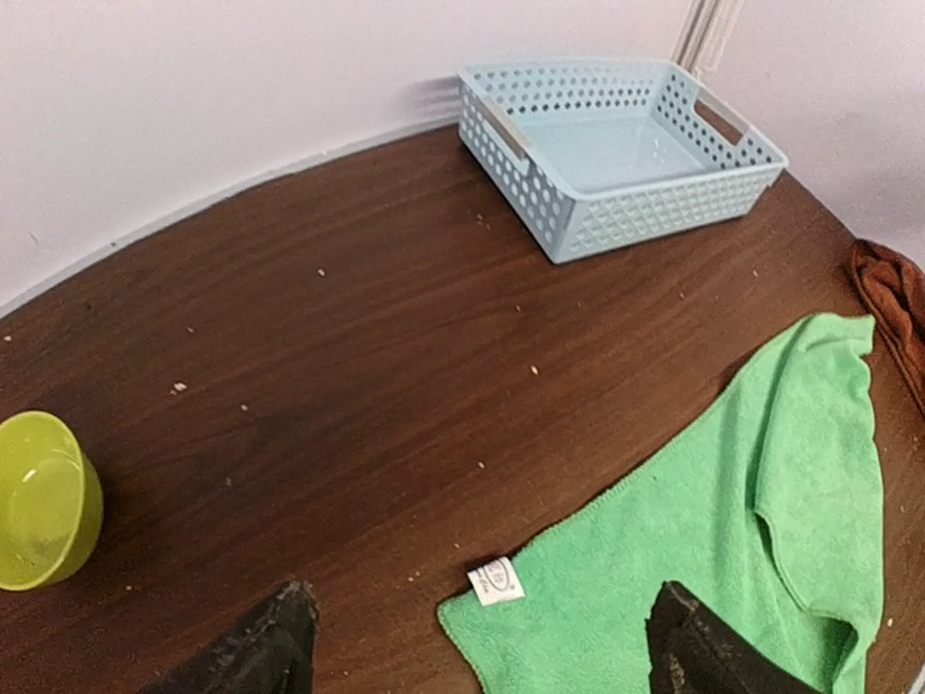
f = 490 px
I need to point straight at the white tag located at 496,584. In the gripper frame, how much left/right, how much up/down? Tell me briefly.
It's 10 mm to the right and 128 mm down.
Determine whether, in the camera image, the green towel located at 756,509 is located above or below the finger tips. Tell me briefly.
In the camera image, the green towel located at 756,509 is above the finger tips.
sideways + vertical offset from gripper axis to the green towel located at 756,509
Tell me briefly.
Go 191 mm to the right and 123 mm down.
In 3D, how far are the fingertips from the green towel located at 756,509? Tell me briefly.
Estimated at 276 mm.
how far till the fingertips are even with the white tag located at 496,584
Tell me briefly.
114 mm more.
